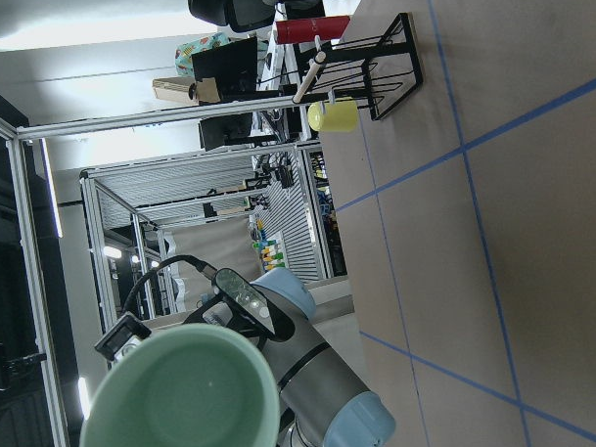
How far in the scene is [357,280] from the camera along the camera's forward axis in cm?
139.0

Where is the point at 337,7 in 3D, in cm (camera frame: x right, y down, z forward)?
(12.3, -67.8, 141.0)

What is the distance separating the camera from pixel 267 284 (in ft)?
1.800

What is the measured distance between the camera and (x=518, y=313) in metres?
0.643

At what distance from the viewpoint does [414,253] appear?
94.8 cm

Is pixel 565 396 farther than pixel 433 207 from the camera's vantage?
No

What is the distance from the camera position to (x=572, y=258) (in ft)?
1.721

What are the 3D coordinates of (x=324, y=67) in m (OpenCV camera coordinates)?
(0.047, -0.277, 0.798)

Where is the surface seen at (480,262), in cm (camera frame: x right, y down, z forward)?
(28.9, 6.2, 71.5)

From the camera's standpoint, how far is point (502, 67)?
578mm

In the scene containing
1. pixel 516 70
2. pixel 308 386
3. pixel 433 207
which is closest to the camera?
pixel 308 386

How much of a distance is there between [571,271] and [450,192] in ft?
0.866

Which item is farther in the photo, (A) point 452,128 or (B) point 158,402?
(A) point 452,128

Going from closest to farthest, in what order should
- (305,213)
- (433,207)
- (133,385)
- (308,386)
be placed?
(133,385) < (308,386) < (433,207) < (305,213)

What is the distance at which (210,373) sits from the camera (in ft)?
0.921

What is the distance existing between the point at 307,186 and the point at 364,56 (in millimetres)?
1357

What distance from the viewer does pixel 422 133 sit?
2.683ft

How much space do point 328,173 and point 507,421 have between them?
36.77 inches

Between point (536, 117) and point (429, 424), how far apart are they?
2.561 ft

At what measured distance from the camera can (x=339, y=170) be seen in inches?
53.53

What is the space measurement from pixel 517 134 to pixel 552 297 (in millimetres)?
213

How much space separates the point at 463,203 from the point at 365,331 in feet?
2.539

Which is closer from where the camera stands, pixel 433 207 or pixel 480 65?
pixel 480 65
